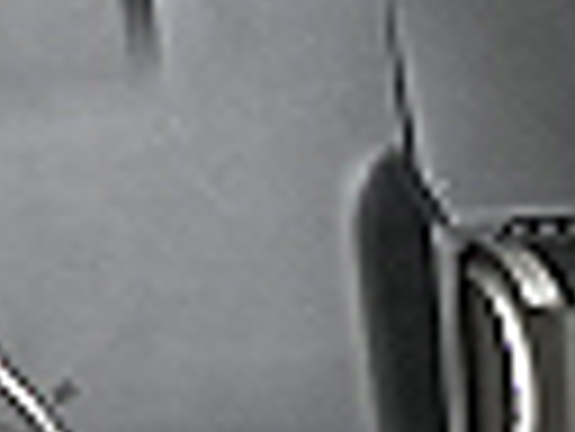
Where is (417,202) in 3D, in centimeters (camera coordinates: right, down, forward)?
(6.5, -0.7, 40.2)

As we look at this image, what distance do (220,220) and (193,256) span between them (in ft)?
0.07

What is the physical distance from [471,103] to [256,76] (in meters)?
0.14

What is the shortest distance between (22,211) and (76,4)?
0.10 meters

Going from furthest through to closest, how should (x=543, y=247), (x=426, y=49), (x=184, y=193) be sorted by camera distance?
1. (x=426, y=49)
2. (x=184, y=193)
3. (x=543, y=247)

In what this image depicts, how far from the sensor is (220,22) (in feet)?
1.41

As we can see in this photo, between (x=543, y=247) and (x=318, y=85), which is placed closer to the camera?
(x=543, y=247)

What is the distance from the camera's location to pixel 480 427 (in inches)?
14.50

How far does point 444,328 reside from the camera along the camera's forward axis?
14.93 inches

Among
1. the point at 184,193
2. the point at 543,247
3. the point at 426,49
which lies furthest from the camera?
the point at 426,49

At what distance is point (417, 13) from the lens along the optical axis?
0.49 m

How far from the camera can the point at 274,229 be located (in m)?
0.41

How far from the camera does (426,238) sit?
1.275ft

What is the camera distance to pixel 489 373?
1.187 feet

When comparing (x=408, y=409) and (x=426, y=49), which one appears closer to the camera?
(x=408, y=409)

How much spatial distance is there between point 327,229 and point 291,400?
8.7cm

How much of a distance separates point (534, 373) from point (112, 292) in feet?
0.66

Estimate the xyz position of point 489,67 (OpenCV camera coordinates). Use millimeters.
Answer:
(124, -91, 492)

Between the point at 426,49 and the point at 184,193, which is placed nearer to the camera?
the point at 184,193

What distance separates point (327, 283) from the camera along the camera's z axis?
41.2 cm

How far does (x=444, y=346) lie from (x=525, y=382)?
0.05 meters

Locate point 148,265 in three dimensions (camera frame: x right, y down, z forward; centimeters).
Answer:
(-6.5, 2.4, 40.5)

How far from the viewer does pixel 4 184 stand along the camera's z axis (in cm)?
40.1
